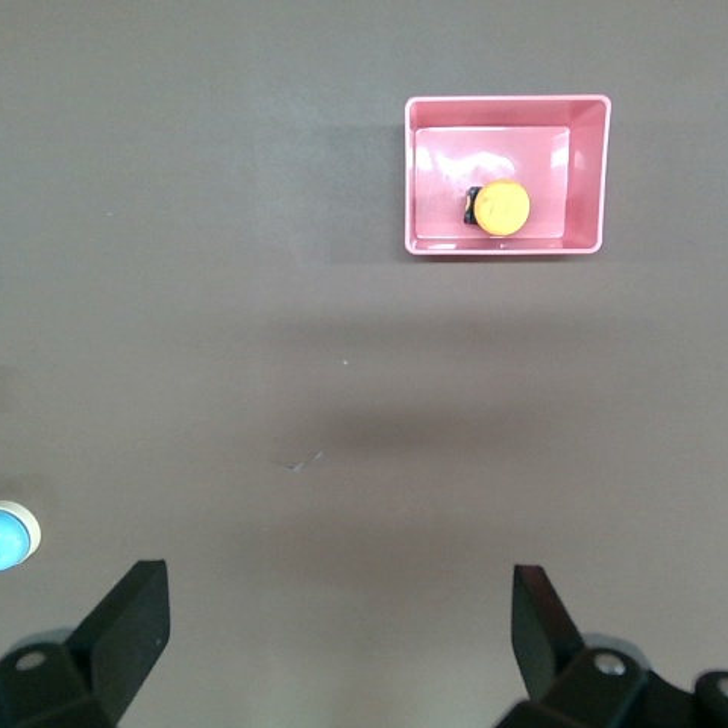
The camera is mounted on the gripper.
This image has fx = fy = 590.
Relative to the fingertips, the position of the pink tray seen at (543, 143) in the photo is higher.
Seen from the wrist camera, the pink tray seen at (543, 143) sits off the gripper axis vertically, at 20.4 centimetres up.
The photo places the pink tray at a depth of 47.8 centimetres.
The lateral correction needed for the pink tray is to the right.
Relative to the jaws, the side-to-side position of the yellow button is 9.7 centimetres right.
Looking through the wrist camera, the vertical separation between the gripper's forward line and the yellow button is 14.8 centimetres up.
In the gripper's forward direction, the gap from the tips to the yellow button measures 26.5 centimetres.
